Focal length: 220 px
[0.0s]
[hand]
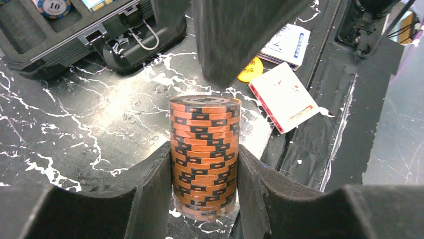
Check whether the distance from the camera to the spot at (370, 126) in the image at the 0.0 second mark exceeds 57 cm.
no
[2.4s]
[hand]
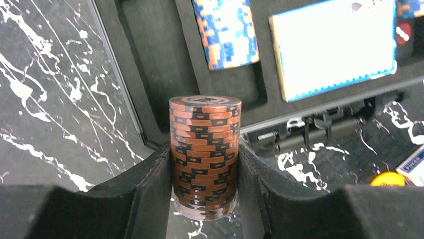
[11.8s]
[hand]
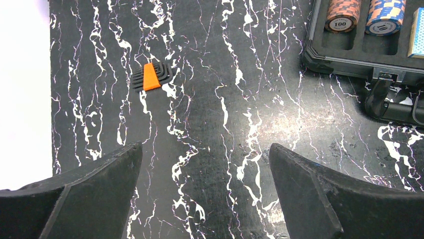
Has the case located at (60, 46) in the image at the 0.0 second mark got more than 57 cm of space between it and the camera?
no
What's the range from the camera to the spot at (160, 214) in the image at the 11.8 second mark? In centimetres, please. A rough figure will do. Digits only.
36
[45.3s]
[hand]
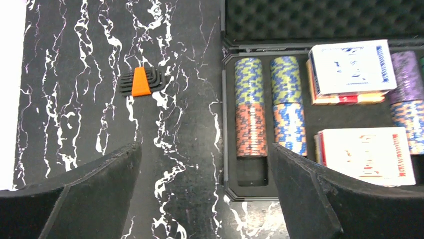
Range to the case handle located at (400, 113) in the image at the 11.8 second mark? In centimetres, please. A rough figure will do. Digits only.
29
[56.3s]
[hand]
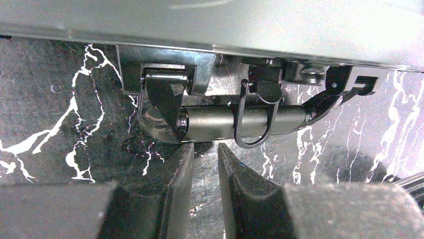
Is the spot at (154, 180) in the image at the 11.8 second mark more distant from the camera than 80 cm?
no
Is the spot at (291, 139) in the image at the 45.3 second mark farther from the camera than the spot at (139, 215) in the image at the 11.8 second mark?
no
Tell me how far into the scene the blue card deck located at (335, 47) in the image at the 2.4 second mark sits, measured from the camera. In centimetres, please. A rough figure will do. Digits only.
16
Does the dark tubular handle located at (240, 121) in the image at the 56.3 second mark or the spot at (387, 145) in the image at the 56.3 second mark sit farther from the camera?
spot at (387, 145) in the image at the 56.3 second mark
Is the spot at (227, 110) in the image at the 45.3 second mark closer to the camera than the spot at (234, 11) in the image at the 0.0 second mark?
no
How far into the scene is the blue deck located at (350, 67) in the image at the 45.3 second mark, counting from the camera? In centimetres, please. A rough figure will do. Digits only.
27
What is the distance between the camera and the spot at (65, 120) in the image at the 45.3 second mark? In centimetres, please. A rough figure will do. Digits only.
37
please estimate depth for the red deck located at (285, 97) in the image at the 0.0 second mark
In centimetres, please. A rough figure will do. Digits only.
31
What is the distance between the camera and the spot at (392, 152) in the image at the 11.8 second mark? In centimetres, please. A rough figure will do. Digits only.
30
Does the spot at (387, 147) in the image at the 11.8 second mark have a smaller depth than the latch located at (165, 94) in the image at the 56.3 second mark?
no
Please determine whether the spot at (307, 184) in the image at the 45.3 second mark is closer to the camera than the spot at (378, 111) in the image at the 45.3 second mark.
yes
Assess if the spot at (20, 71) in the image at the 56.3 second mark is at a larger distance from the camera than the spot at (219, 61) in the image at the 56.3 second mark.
no
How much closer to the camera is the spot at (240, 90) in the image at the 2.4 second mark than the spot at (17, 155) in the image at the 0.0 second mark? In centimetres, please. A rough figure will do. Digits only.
9
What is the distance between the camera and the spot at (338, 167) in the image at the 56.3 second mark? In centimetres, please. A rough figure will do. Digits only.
23
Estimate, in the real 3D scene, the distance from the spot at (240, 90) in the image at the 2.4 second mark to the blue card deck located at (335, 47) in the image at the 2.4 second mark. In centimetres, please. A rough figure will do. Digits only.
8
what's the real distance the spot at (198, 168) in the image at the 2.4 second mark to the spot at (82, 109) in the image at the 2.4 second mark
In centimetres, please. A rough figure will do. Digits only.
16
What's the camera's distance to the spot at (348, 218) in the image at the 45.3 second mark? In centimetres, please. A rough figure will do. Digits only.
7
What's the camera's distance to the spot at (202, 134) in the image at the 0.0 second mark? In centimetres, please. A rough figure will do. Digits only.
11
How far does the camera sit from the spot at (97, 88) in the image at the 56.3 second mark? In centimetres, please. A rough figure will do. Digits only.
12
